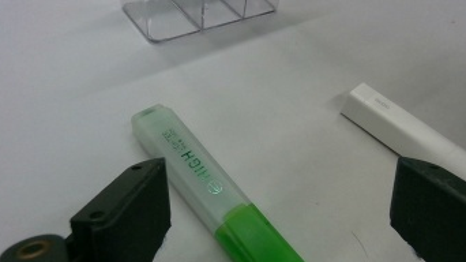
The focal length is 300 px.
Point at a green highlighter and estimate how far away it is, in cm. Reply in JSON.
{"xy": [269, 261], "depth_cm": 13.0}
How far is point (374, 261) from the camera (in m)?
0.151
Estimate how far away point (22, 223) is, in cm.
13.3
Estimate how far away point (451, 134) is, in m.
0.219
